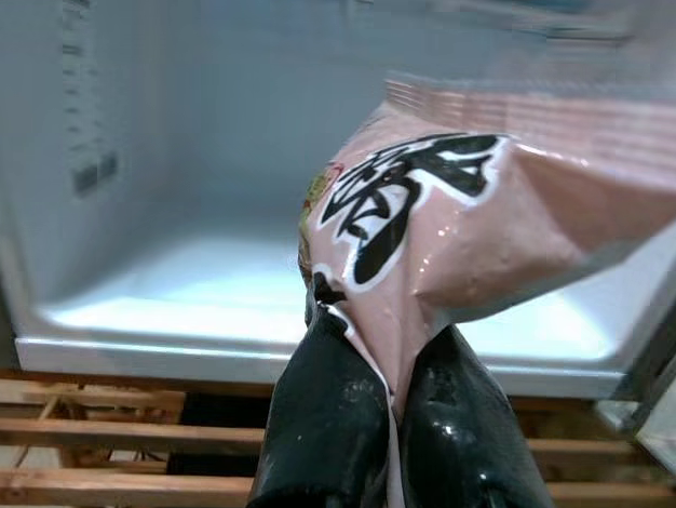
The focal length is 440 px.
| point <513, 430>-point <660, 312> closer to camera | point <513, 430> |
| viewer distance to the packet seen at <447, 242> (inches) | 2.4 |
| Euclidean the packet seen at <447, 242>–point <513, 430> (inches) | 1.1 |
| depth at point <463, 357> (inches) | 2.5 |
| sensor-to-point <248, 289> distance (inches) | 11.8 |
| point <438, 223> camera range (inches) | 2.5 |
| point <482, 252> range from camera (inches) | 2.4 |
